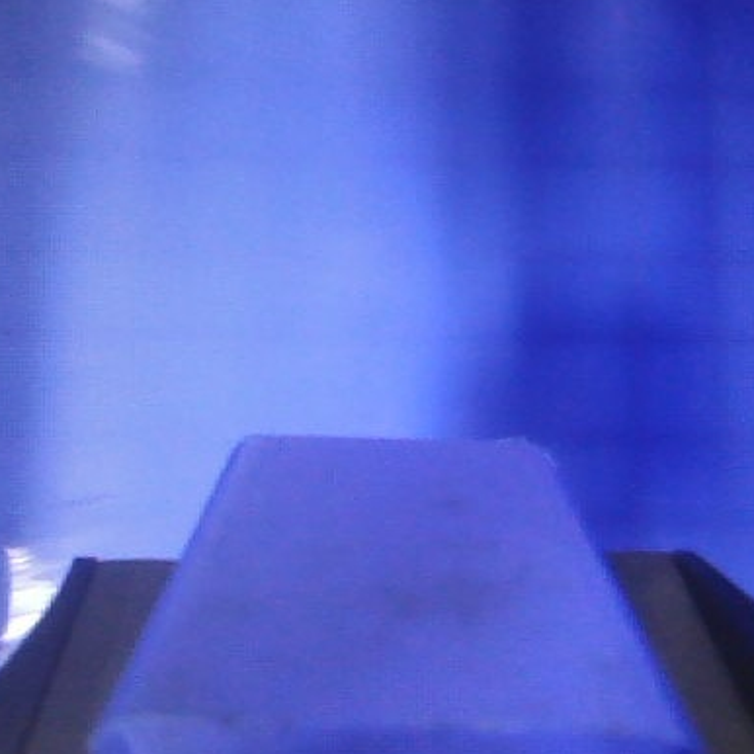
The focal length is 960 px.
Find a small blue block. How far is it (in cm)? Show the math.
Pixel: (391, 663)
Edge pixels: (137, 648), (647, 648)
Size in pixels = 647 - 137 = 510 px
Actual size ≈ 3.8 cm
Distance from the camera = focal length × actual size / size in pixels = 960 × 3.8 / 510 = 7.2 cm
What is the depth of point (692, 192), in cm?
30.8
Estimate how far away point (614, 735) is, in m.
0.064
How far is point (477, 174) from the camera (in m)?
0.302
